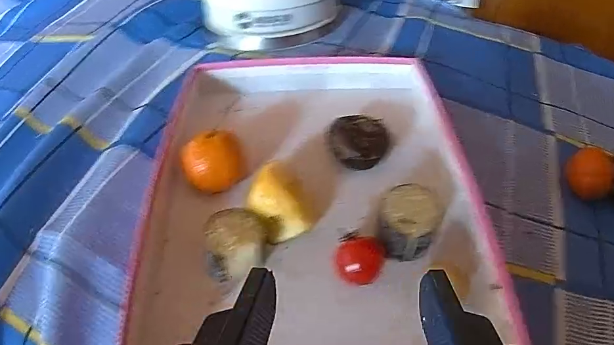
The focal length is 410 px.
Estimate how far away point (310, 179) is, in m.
0.27
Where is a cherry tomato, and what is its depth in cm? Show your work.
Location: (361, 255)
Opposite edges: (334, 258), (383, 262)
Size in pixels = √((383 - 334)² + (262 - 258)²) = 49 px
Actual size ≈ 2.5 cm
Depth = focal length × actual size / size in pixels = 410 × 2.5 / 49 = 20.9 cm
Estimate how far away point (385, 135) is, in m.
0.27
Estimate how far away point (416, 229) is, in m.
0.21
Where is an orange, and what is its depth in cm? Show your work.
Location: (211, 161)
Opposite edges: (203, 132), (222, 191)
Size in pixels = √((222 - 203)² + (191 - 132)²) = 62 px
Actual size ≈ 3.8 cm
Depth = focal length × actual size / size in pixels = 410 × 3.8 / 62 = 25.1 cm
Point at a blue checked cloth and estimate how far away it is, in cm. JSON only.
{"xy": [11, 137], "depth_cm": 27.3}
